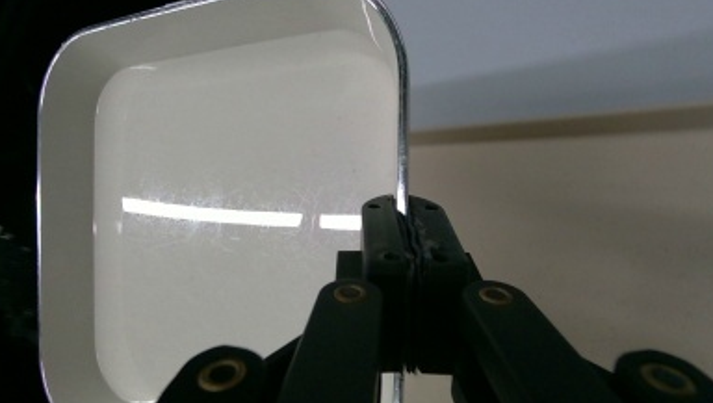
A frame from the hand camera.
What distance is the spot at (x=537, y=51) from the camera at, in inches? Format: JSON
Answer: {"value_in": 9.4}
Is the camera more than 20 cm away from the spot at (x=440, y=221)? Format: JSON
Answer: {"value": false}
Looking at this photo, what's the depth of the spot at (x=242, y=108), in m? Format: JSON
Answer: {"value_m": 0.180}
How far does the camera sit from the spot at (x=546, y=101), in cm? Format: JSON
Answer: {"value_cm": 22.3}
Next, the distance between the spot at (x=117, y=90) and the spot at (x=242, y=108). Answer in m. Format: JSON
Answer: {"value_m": 0.082}
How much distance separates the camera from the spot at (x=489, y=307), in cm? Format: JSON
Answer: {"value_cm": 6.5}
